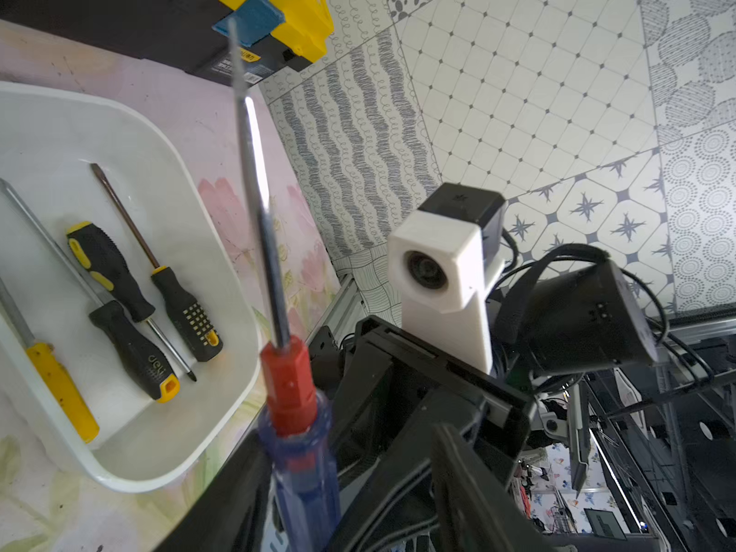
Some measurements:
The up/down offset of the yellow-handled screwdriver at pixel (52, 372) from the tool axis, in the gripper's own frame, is 5.8 cm down.
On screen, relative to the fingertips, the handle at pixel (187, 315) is higher.
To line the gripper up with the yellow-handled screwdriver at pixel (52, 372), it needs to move 19.3 cm left.
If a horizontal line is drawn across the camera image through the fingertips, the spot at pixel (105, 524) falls below it.
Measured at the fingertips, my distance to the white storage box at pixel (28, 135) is 29.8 cm.
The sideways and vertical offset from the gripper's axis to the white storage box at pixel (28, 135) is 23.1 cm left and 6.8 cm up.
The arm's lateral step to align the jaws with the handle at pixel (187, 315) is 15.4 cm left.
